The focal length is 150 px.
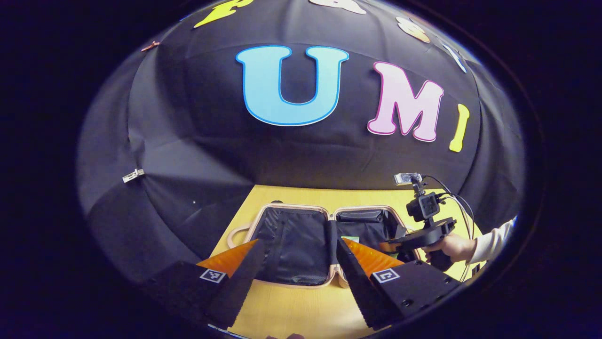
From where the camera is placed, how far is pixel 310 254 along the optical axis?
344 mm

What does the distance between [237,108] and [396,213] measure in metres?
0.688

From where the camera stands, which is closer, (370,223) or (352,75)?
(352,75)

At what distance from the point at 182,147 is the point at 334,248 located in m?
0.679

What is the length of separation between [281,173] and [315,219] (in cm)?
25.5

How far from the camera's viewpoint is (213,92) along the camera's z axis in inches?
14.99

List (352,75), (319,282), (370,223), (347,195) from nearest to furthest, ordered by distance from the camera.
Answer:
(319,282) < (352,75) < (370,223) < (347,195)

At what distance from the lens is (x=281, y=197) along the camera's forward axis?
2.151ft

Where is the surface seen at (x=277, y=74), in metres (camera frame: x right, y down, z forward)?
(-0.070, -0.335, 0.361)

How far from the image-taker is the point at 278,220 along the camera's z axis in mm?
461

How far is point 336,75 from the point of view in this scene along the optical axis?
1.188 ft

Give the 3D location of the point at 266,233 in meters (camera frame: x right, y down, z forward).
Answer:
(-0.101, 0.207, 0.411)

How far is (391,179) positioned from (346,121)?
0.388 meters

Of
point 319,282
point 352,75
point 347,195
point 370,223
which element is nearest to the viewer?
point 319,282

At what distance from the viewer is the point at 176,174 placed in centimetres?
46.4

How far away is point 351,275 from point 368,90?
53.0cm

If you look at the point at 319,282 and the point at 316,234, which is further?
the point at 316,234

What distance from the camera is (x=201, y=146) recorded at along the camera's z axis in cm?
51.2

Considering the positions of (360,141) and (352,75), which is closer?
(352,75)

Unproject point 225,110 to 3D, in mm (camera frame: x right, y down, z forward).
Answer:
(-253, -239, 427)

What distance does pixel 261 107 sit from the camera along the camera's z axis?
1.390 feet

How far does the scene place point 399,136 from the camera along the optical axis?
0.473 metres

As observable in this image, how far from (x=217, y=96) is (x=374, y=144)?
0.594 metres
